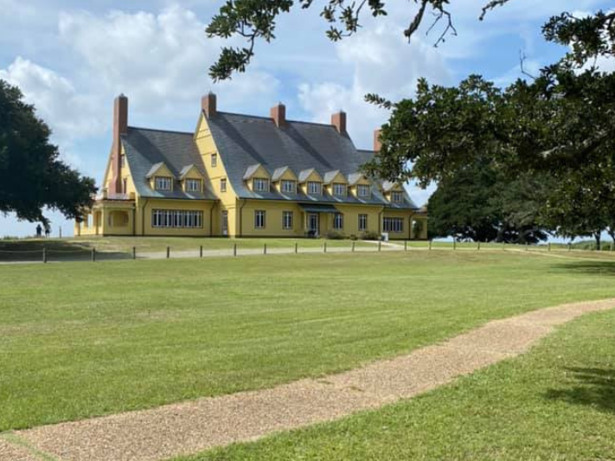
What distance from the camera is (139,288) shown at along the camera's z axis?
1873 centimetres

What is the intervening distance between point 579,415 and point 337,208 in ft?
187

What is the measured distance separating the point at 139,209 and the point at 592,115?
5247 centimetres

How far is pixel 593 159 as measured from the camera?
24.2 ft

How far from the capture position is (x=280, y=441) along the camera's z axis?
5.34 meters

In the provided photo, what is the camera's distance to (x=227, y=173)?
5885cm

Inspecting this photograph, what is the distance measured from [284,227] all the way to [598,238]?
94.3ft

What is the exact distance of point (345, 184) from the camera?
6420cm

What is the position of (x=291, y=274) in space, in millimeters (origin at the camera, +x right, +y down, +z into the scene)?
(-630, 1779, 25806)

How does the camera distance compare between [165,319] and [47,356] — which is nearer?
[47,356]

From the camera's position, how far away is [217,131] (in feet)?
203

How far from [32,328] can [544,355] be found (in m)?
8.60

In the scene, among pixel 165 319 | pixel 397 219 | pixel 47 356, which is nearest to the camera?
pixel 47 356

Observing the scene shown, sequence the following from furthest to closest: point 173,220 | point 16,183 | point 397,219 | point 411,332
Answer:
point 397,219 → point 173,220 → point 16,183 → point 411,332

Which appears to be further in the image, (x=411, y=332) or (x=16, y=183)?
(x=16, y=183)

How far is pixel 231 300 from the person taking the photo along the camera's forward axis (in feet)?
52.5

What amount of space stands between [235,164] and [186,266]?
105 ft

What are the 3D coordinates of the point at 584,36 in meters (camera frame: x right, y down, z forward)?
(2.94, -2.06, 6.84)

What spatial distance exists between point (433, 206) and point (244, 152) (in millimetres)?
27577

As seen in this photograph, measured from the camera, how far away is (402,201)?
68.7 m

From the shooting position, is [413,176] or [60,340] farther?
[60,340]

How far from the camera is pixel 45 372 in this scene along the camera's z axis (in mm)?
7759

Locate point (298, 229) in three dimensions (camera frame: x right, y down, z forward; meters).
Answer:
(-0.83, -0.08, 61.28)
